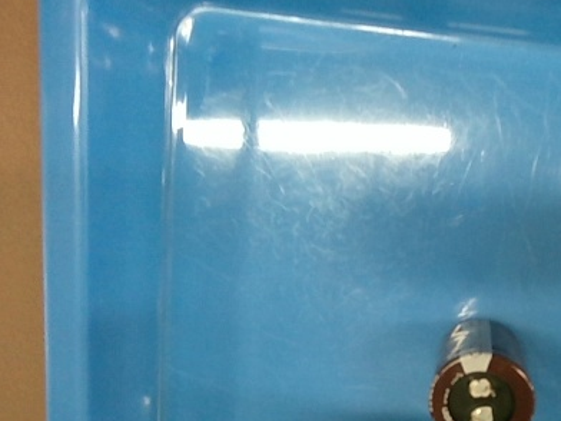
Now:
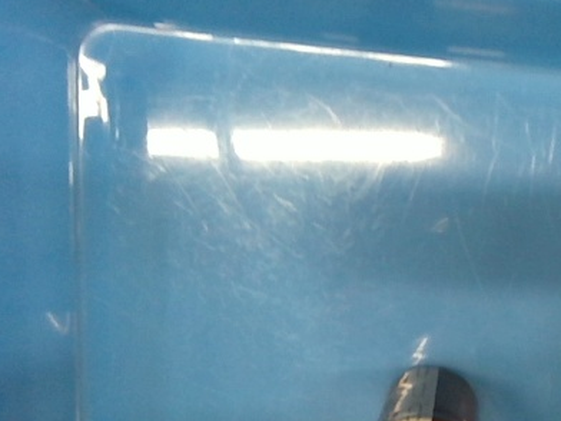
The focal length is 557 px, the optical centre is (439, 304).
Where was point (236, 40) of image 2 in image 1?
[317, 22]
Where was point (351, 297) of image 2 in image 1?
[411, 255]
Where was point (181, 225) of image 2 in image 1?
[260, 188]
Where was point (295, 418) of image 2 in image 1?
[356, 366]
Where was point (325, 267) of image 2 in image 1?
[389, 227]
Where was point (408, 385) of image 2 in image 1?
[464, 332]
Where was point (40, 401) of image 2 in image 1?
[132, 344]
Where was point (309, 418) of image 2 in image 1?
[369, 366]
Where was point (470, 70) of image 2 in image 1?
[525, 51]
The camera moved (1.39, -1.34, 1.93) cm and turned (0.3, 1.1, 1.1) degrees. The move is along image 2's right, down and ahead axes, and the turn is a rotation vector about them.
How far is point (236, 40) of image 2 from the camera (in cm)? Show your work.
Match in image 1: (317, 22)
Lens distortion: small
Without the rotation = (317, 22) rotated by (-0.3, -1.1, -1.1) degrees = (301, 27)
Shift in x = 301 − 236 = 65 px
Pixels from centre = 301 − 439 = -138 px
Depth = (focal length × move right − pixels from centre × move ahead) ÷ shift = (557 × 1.39 − (-138) × 1.93) ÷ 65 = (774.23 − (-266.34)) ÷ 65 = 1040.57 ÷ 65 = 16.0 cm
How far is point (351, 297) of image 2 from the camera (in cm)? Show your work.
Match in image 1: (411, 255)
Lens distortion: small
Without the rotation = (411, 255) rotated by (-0.3, -1.1, -1.1) degrees = (399, 259)
Shift in x = 399 − 351 = 48 px
Pixels from centre = 399 − 439 = -40 px
Depth = (focal length × move right − pixels from centre × move ahead) ÷ shift = (557 × 1.39 − (-40) × 1.93) ÷ 48 = (774.23 − (-77.2)) ÷ 48 = 851.43 ÷ 48 = 17.7 cm
